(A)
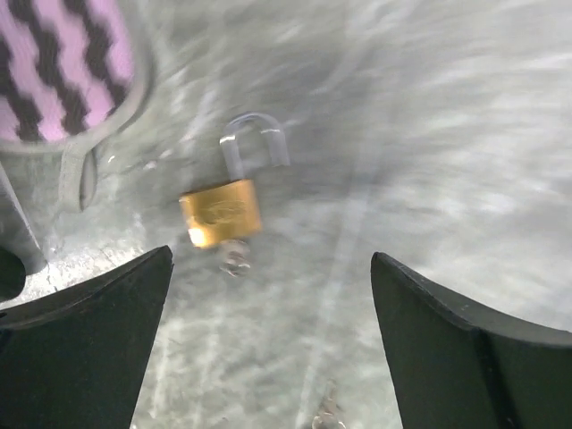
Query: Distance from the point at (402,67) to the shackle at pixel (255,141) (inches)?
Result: 3.9 inches
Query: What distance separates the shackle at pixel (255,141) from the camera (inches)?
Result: 7.8 inches
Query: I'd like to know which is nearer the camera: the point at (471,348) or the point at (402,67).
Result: the point at (471,348)
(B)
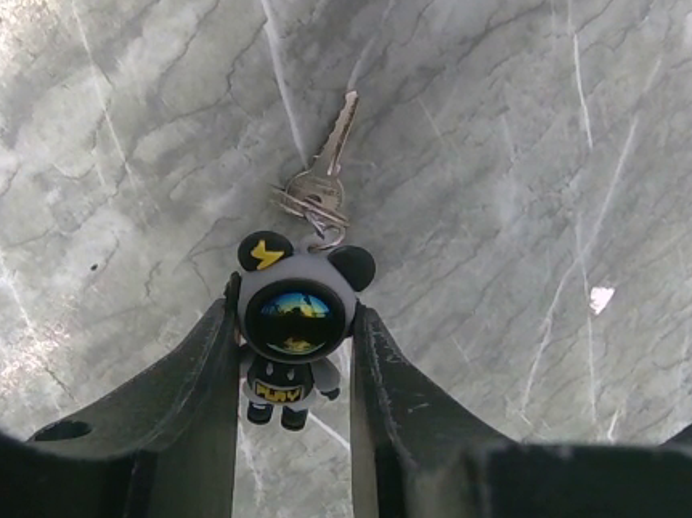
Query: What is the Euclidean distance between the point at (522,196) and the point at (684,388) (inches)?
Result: 4.1 inches
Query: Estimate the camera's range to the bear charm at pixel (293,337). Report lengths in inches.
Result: 5.3 inches
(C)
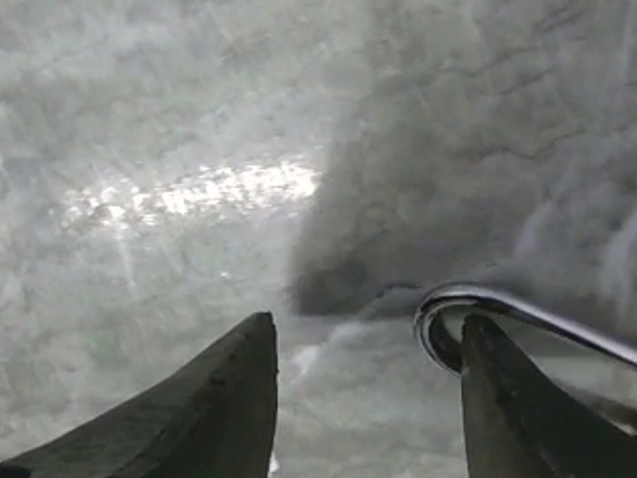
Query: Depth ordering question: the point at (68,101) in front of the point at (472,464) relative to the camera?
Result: no
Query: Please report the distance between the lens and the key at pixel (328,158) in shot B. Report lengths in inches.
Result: 6.2 inches
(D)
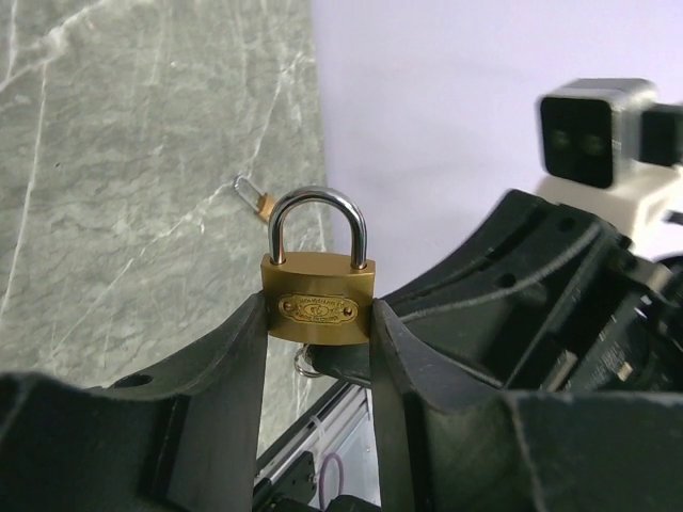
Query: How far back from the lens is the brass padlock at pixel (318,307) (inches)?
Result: 5.4 inches
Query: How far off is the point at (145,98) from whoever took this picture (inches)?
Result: 14.1 inches
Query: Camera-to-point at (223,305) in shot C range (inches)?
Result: 6.4 inches
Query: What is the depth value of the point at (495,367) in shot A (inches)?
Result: 2.4 inches
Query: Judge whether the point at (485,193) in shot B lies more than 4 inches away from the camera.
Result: yes
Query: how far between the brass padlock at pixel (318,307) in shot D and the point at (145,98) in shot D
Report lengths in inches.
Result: 12.3 inches
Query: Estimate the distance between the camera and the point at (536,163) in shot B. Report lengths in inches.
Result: 6.8 inches
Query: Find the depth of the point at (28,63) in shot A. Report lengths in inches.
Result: 5.9 inches
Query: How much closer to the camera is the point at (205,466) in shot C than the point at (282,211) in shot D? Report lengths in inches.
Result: 1.1 inches
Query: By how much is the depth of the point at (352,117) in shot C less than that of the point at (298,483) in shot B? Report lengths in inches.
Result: 2.4 inches
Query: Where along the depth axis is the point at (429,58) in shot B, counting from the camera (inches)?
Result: 6.1 inches
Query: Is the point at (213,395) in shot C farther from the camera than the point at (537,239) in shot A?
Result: no
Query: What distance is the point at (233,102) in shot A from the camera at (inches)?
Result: 7.5 inches
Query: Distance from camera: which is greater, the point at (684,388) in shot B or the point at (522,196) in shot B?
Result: the point at (684,388) in shot B
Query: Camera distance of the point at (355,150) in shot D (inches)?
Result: 25.4 inches
